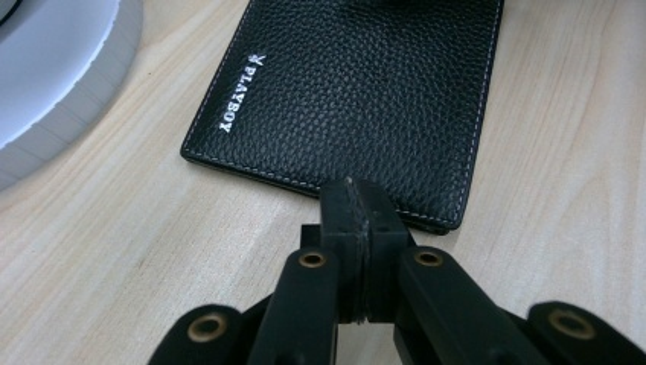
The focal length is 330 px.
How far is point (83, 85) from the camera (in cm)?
12.2
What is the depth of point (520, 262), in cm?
10.9
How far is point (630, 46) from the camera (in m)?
0.143
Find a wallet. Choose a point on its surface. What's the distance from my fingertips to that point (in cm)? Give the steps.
Where the fingertips would meet: at (351, 204), depth ≈ 11.4 cm
Wallet: at (346, 96), depth ≈ 12.1 cm
Ahead = object depth - fingertip depth = 12.1 - 11.4 = 0.7 cm
Right of the fingertips ≈ -0.1 cm
Down from the fingertips ≈ -3.9 cm
Total distance = √(ahead² + right² + down²) = √(0.7² + (-0.1)² + (-3.9)²) = 4.0 cm
